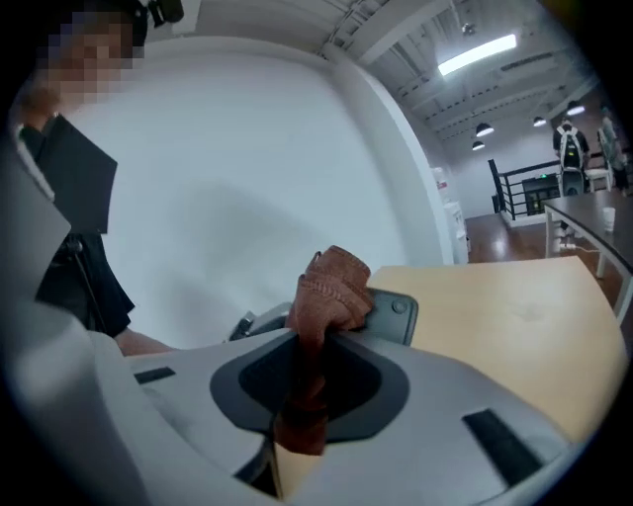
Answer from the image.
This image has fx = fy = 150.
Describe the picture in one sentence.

A gripper holds a crumpled brown cloth over a light wood table in a white-walled room, with people in view on the left and in the background.

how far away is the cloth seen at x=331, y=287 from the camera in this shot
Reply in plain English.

9.9 centimeters.

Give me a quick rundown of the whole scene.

A grey gripper in the foreground has a brown cloth in its jaws, with a phone-like dark device behind it and a light wood tabletop to the right. Someone in dark clothes with a blurred face is at the left, in front of a plain white wall. Further back on the right there's a dark table with a white cup, a black railing, pendant lights, and people standing, one wearing a backpack.

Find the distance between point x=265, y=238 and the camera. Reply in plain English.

Somewhere near 54.0 centimeters.

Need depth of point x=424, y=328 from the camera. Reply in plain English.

I'd estimate 34.6 centimeters.

